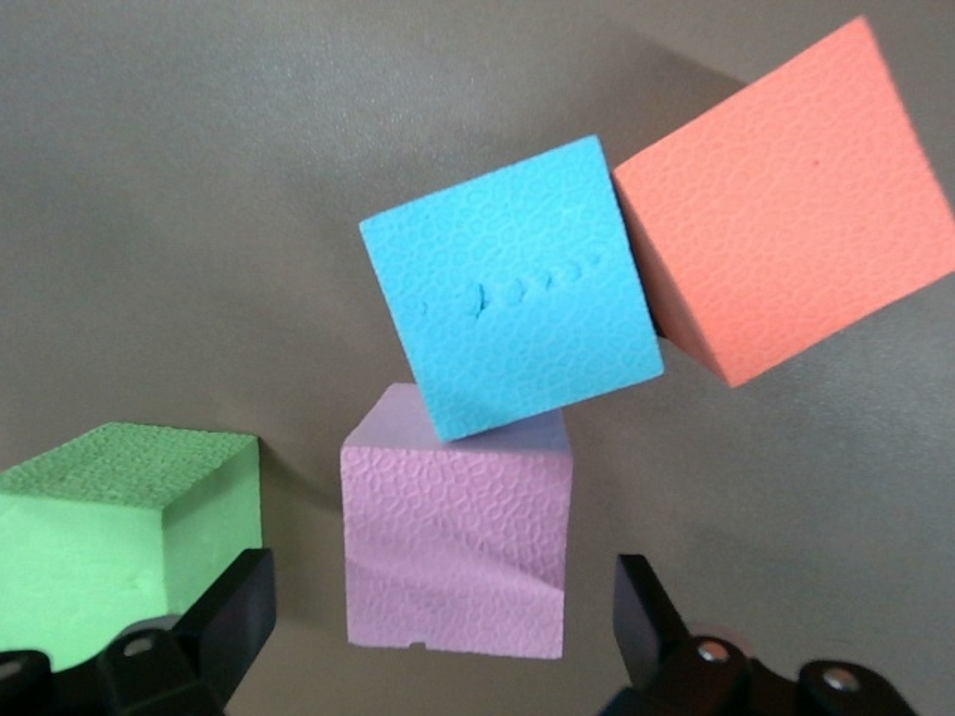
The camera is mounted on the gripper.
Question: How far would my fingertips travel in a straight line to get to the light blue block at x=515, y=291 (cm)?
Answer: Approximately 8.6 cm.

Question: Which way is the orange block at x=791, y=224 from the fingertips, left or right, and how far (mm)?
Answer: 81 mm right, approximately.

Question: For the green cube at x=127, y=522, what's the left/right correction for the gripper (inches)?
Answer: It's 3.6 in left.

